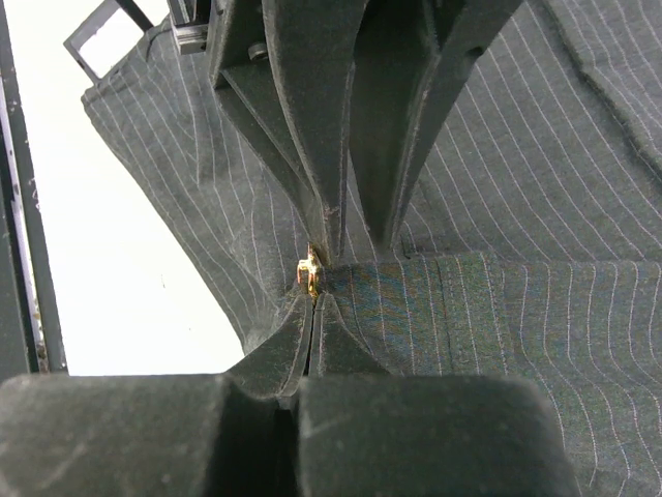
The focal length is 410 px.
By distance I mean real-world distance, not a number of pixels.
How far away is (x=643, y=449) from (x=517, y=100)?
213mm

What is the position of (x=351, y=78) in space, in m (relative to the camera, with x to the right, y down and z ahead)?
(0.004, -0.042, 0.098)

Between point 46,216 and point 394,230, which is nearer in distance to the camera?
point 394,230

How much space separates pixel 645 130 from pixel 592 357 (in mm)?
148

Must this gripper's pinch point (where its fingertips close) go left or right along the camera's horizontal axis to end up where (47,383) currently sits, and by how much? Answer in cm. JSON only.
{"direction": "left", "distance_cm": 1.8}

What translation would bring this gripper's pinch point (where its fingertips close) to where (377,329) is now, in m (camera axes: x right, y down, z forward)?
(0.026, 0.016, 0.035)

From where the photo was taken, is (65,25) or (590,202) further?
(65,25)

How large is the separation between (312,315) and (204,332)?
0.657 ft

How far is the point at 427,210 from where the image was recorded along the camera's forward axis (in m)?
0.27

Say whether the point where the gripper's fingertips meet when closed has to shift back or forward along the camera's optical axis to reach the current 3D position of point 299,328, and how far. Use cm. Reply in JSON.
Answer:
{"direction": "back", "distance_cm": 4.0}

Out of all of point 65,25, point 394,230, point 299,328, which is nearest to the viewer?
point 299,328

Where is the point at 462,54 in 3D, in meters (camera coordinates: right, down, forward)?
(0.034, -0.052, 0.107)

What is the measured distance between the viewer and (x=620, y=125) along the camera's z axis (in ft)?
0.83

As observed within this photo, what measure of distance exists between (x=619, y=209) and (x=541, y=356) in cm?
10.9

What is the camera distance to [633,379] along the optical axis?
0.21 metres

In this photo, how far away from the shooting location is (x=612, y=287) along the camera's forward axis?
227mm

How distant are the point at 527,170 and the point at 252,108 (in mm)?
202

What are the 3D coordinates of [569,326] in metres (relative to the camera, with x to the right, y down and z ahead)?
(0.128, 0.041, 0.218)

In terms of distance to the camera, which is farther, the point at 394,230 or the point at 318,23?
the point at 394,230

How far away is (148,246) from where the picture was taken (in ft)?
1.05

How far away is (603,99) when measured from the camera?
0.26 meters

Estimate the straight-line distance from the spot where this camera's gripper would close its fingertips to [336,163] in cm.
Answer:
5.5

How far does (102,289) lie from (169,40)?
0.703ft

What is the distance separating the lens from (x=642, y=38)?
260 millimetres

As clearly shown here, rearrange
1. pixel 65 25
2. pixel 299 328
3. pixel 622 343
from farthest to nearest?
pixel 65 25 > pixel 622 343 > pixel 299 328

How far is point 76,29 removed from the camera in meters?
0.37

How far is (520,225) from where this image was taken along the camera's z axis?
10.11 inches
